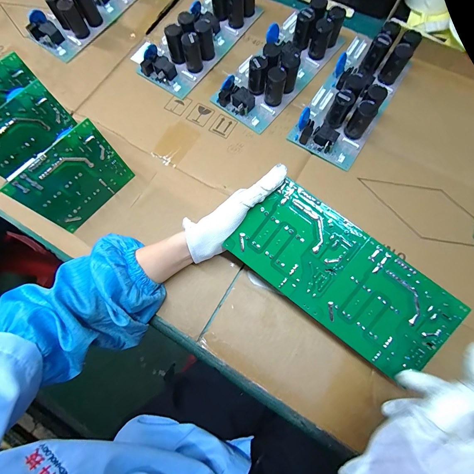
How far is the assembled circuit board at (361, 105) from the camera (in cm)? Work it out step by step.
Endpoints: (395, 23), (317, 156)
True span: about 24.9 cm
Span in the image = sqrt((395 - 317)^2 + (156 - 23)^2) = 154 px
Focal length: about 260 px
Depth = focal length * true span / span in the image = 260 * 24.9 / 154 = 42.0 cm
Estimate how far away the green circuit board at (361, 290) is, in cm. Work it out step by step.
Endpoints: (252, 207), (439, 350)
True span: about 26.7 cm
Span in the image = sqrt((439 - 252)^2 + (350 - 207)^2) = 235 px
Depth = focal length * true span / span in the image = 260 * 26.7 / 235 = 29.5 cm
